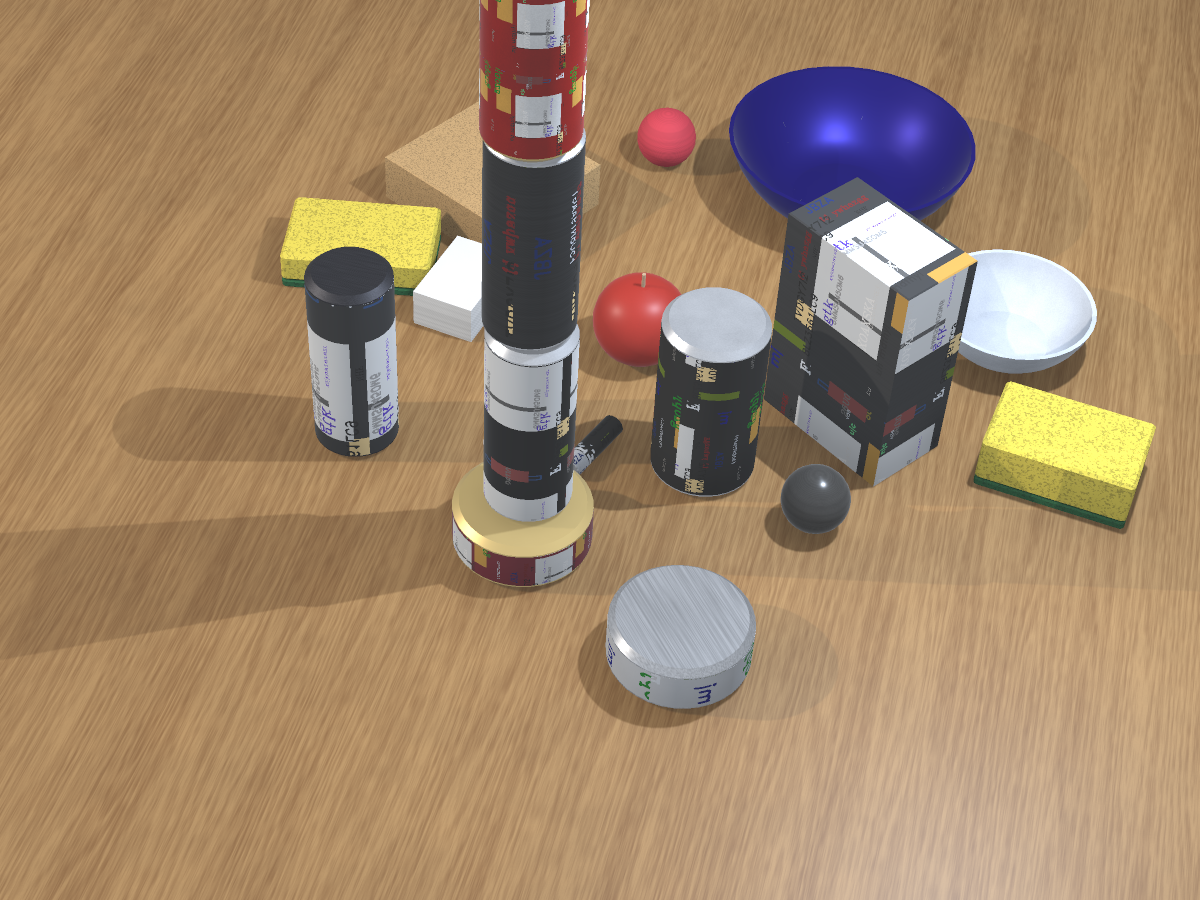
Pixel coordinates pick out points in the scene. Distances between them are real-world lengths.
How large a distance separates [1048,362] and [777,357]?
0.591ft

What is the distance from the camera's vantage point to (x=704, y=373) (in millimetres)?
1260

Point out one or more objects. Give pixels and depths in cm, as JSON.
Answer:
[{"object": "bowl", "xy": [850, 138], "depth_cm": 158.6}]

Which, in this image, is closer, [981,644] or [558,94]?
[558,94]

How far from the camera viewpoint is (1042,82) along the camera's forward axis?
166.9 centimetres

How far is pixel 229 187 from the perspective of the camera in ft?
5.036

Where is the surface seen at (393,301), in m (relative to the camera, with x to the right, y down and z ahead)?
(-0.124, -0.089, 1.283)

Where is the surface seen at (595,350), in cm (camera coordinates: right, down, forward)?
(-0.3, -6.6, 143.0)

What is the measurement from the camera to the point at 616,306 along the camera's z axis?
1384 millimetres

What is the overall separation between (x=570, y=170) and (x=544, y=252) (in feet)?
0.167

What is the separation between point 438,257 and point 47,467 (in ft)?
1.034

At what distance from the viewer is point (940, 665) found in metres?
1.250

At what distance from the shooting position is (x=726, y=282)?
148.5 centimetres

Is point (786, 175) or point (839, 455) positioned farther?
point (786, 175)

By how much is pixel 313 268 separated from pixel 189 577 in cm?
19.8

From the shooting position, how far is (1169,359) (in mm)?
1448

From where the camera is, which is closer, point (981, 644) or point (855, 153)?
point (981, 644)

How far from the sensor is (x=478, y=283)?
1.430 meters
